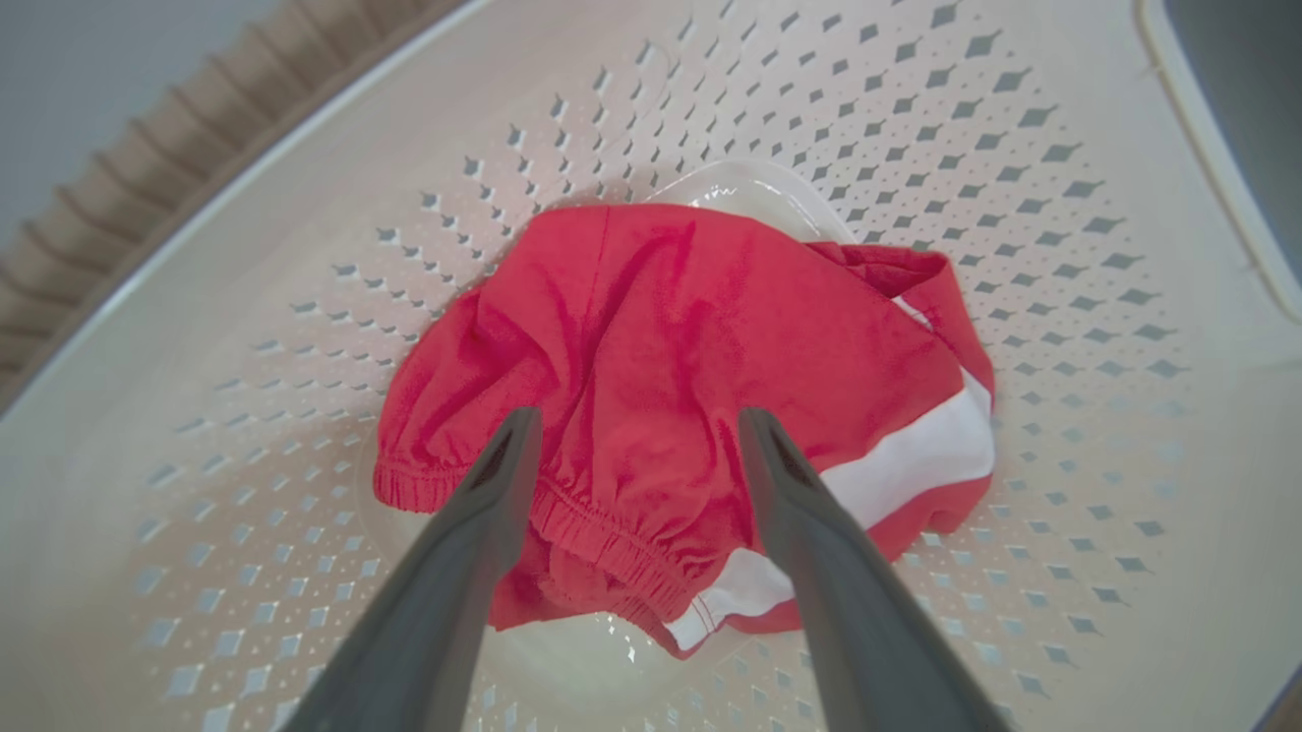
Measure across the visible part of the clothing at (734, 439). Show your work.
Actual span ≈ 20.2 cm
Opposite edges: (391, 387), (989, 478)
Span in the image = sqrt((989 - 391)^2 + (478 - 387)^2) = 605 px
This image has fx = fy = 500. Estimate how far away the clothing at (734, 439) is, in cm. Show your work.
Depth = focal length * actual span / span in the image = 500 * 20.2 / 605 = 16.7 cm
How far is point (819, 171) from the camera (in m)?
0.17
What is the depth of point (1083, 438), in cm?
14.6
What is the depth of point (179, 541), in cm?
13.7
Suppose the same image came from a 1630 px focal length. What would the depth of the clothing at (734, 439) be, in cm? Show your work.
Depth = focal length * actual span / span in the image = 1630 * 20.2 / 605 = 54.4 cm
